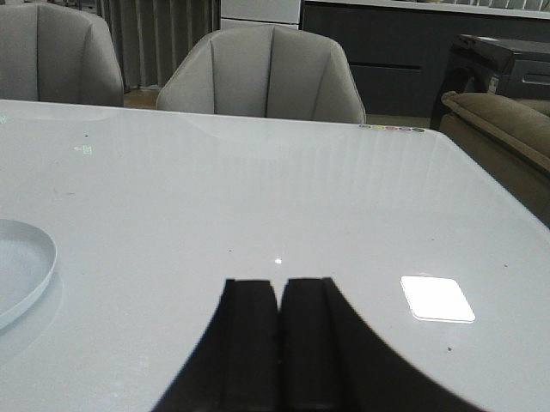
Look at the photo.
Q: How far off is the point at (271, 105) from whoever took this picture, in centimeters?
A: 104.7 centimeters
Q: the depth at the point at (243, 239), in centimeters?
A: 47.6 centimeters
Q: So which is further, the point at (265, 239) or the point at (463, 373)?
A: The point at (265, 239)
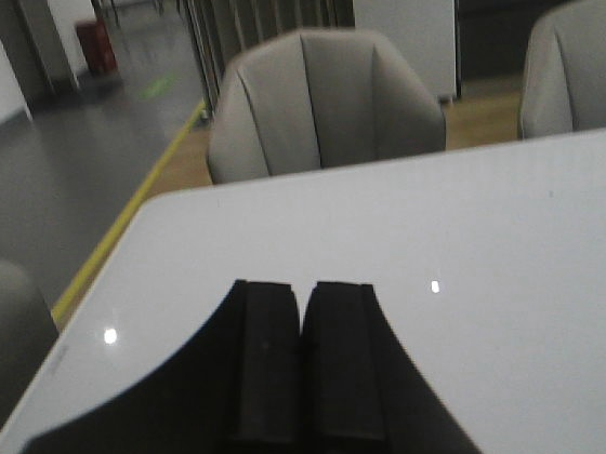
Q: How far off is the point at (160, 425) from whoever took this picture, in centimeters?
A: 6.8 centimeters
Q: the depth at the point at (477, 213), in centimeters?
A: 70.7 centimeters
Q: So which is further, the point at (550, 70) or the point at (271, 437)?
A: The point at (550, 70)
